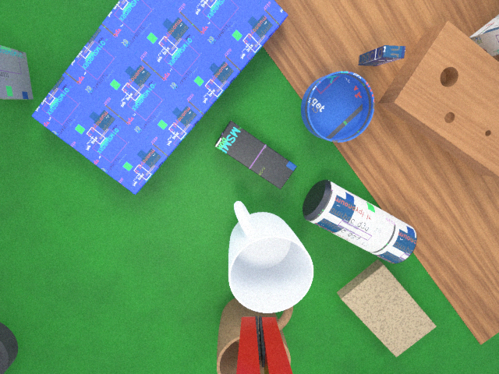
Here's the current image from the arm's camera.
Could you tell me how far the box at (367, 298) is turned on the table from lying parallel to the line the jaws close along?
47 deg
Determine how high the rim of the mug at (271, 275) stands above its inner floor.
3.2 inches
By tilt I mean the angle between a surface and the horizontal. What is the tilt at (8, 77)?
90 deg
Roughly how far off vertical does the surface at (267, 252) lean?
90 deg
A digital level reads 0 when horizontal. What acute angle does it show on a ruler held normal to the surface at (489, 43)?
0 deg
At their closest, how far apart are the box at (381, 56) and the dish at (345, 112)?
0.7 inches
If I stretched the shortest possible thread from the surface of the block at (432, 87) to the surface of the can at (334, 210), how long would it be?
4.1 inches
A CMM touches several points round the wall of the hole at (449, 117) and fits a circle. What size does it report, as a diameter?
0.5 inches
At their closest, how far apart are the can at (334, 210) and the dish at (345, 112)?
1.7 inches
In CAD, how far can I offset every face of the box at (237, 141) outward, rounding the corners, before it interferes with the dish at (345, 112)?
1.6 inches
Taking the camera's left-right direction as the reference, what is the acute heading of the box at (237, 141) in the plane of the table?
35 deg
